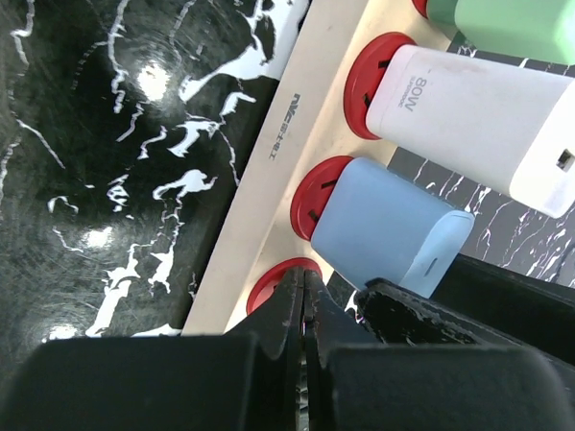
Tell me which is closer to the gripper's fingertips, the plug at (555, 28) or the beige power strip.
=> beige power strip
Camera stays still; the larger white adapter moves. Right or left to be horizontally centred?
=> left
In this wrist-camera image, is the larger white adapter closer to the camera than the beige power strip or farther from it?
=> closer
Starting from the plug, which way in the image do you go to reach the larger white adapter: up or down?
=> down
